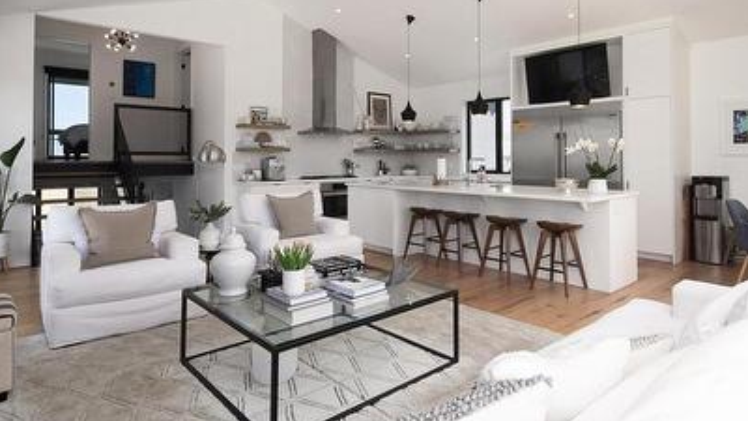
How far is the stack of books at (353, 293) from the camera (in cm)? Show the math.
Endpoints: (329, 294), (388, 289)
Physical span ≈ 31.2 cm
Apparent span = √((388 − 329)² + (294 − 289)²) = 59 px
Focal length ≈ 470 px
Depth = focal length × physical span ÷ apparent span = 470 × 31.2 ÷ 59 = 248.5 cm
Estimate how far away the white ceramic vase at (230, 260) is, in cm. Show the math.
Endpoints: (234, 230), (233, 297)
Physical span ≈ 36.3 cm
Apparent span = √((234 − 233)² + (297 − 230)²) = 67 px
Depth = focal length × physical span ÷ apparent span = 470 × 36.3 ÷ 67 = 254.6 cm
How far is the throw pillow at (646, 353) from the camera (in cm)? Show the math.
Endpoints: (624, 369), (673, 340)
Physical span ≈ 16.0 cm
Apparent span = √((673 − 624)² + (369 − 340)²) = 57 px
Depth = focal length × physical span ÷ apparent span = 470 × 16.0 ÷ 57 = 131.9 cm
